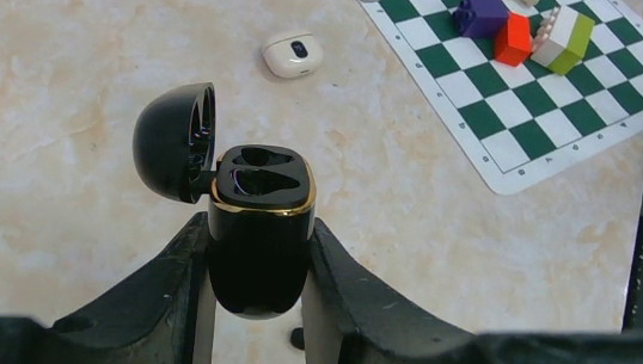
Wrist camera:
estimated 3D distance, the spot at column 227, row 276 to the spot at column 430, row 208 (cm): 36.6
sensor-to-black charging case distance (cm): 10.1
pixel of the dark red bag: Dark red bag not found
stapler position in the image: Not visible
